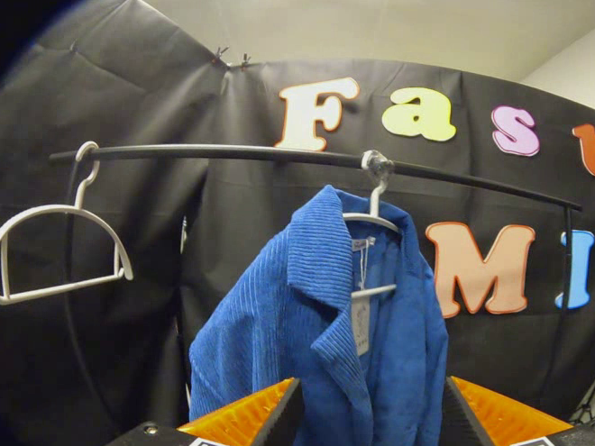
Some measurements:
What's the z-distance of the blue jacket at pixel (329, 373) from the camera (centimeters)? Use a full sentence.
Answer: Along the camera's viewing axis, the blue jacket at pixel (329, 373) is 19.1 centimeters out.
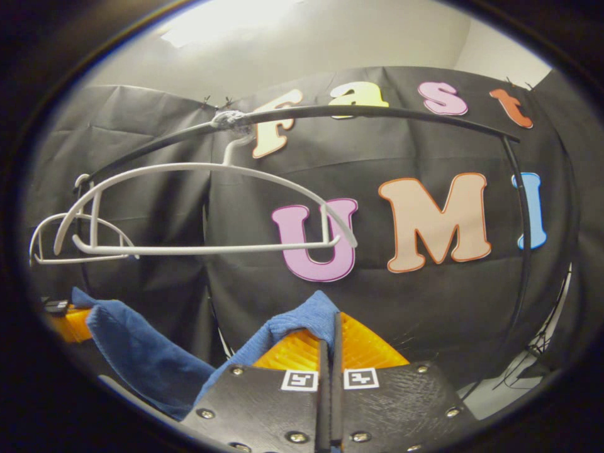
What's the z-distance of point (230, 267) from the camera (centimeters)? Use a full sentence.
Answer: Along the camera's viewing axis, point (230, 267) is 72.3 centimeters out.
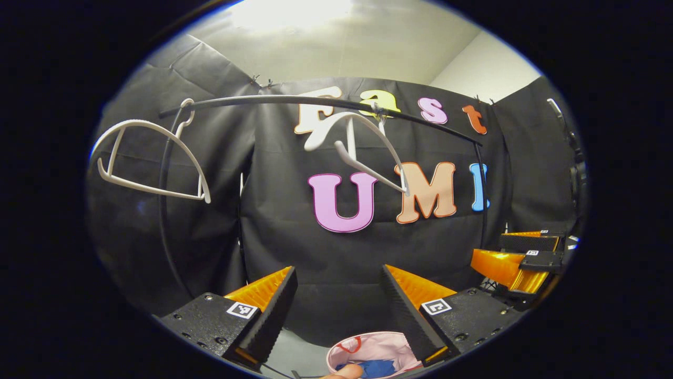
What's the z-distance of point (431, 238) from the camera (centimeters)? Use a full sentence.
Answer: Along the camera's viewing axis, point (431, 238) is 64.3 centimeters out.
